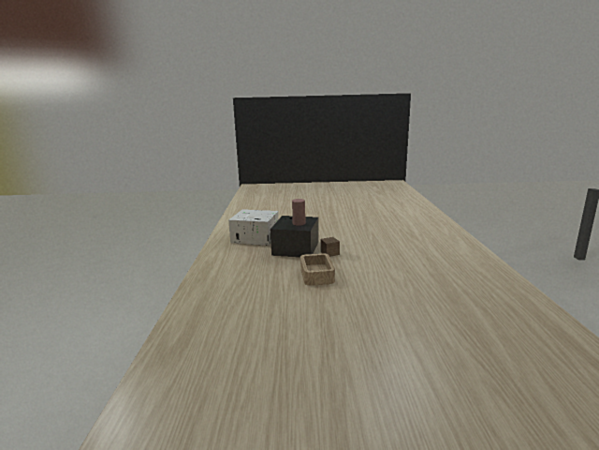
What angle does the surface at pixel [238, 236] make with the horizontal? ~90°
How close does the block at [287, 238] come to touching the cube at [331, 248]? ~0.019 metres
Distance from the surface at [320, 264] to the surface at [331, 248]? ~0.083 metres
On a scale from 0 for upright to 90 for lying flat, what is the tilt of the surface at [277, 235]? ~0°
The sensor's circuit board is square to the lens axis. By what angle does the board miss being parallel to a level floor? ~72°
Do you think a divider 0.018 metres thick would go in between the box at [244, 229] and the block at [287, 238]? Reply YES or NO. YES
